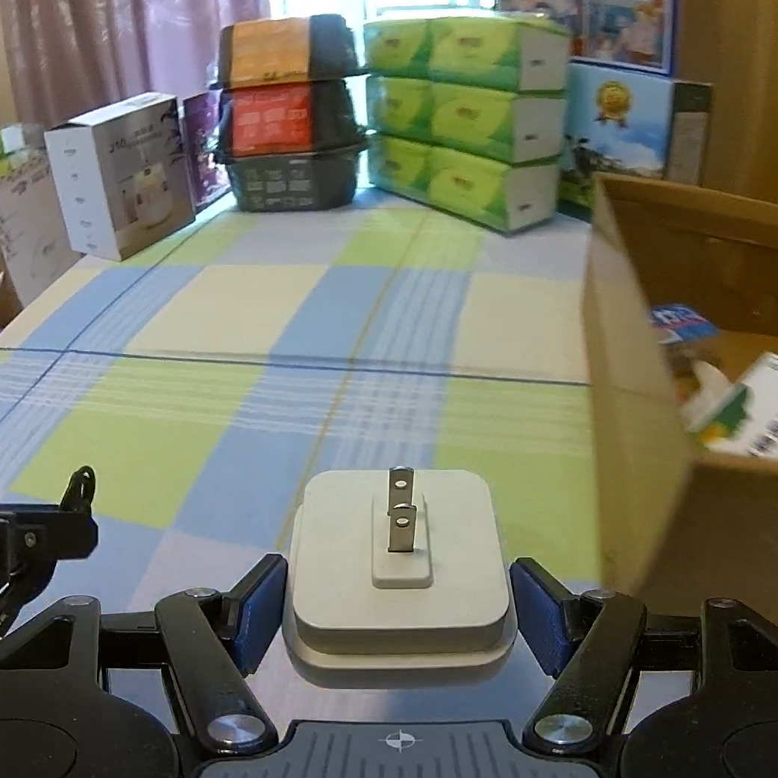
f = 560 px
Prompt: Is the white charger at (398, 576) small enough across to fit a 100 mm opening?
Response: Yes.

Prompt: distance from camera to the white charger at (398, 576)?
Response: About 124 mm.

